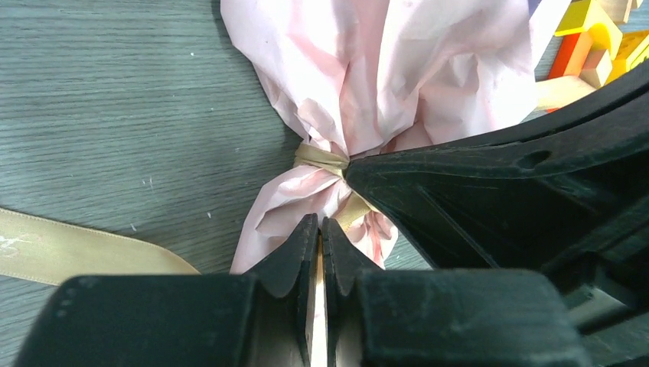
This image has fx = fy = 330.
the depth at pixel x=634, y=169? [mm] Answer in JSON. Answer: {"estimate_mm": 78}
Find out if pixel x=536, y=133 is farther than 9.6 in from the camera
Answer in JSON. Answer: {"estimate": false}
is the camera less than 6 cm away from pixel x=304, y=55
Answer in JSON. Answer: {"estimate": false}
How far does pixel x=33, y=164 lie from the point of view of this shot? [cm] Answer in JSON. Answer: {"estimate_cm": 13.1}
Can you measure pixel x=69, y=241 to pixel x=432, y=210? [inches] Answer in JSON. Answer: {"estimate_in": 6.1}
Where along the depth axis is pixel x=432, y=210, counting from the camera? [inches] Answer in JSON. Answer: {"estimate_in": 5.1}
